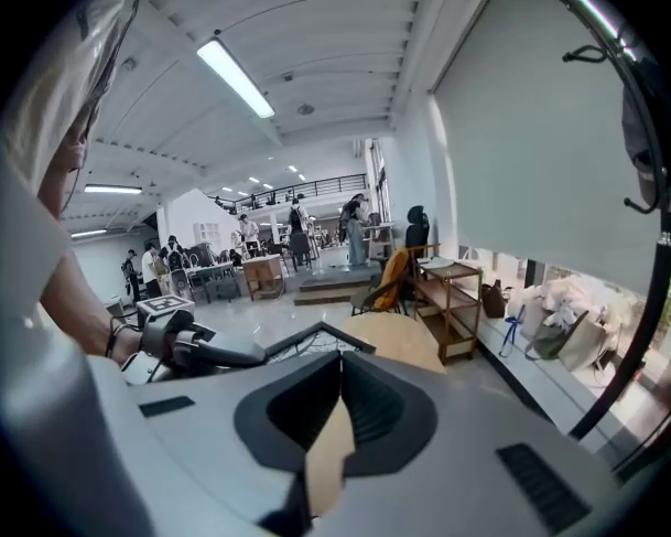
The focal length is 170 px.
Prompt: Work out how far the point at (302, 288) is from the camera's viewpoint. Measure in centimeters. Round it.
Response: 274 cm

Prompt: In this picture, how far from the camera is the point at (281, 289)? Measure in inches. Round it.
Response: 121 in

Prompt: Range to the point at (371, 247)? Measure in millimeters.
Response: 3093 mm

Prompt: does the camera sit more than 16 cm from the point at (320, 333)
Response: Yes

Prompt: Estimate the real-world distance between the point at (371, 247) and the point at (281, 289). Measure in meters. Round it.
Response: 1.89 m

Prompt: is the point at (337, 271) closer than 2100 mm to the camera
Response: No

